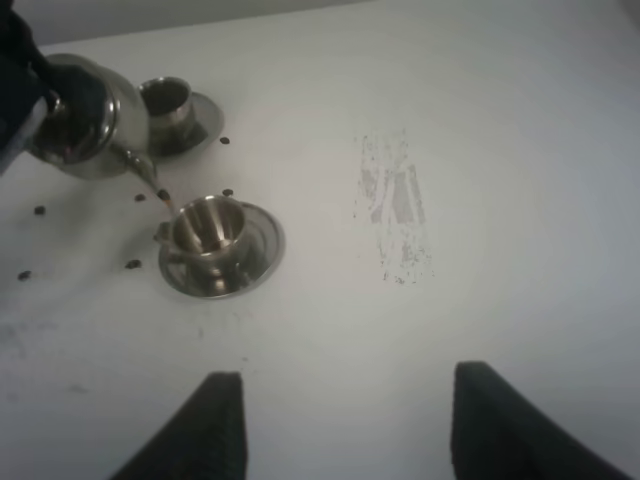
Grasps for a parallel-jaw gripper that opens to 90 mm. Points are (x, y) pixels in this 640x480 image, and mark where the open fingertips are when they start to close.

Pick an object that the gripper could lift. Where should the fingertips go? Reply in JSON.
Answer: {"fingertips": [[157, 275], [267, 232]]}

